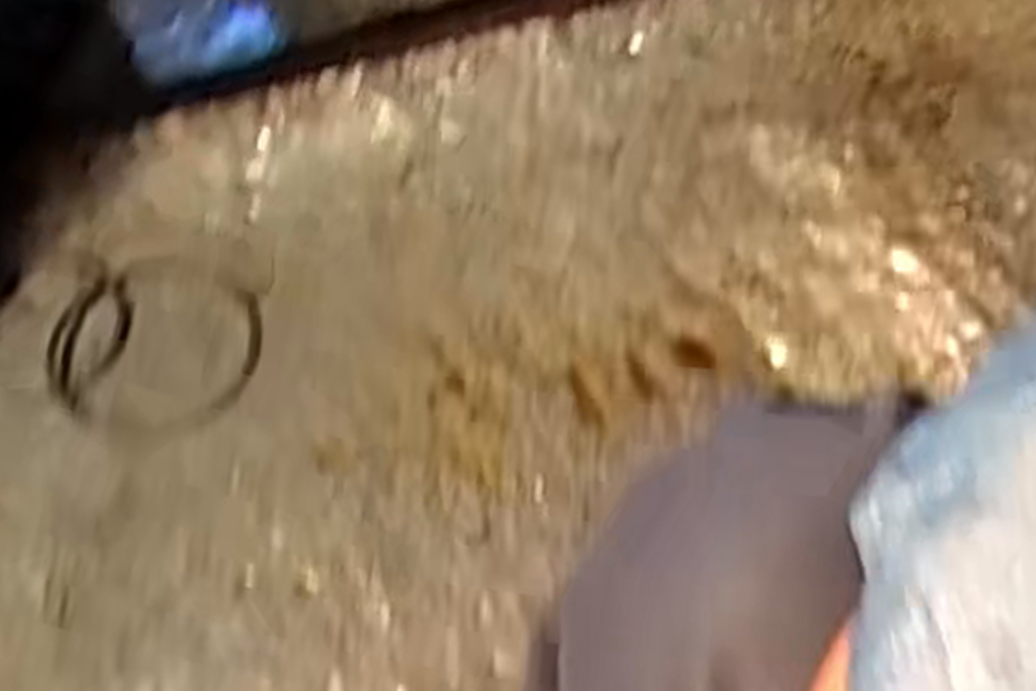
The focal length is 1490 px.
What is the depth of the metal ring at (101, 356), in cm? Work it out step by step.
Edge pixels: (46, 345), (263, 345)
Real size: about 14.5 cm
Apparent size = 263 - 46 = 217 px
Distance from the camera = focal length * real size / apparent size = 1490 * 14.5 / 217 = 99.6 cm
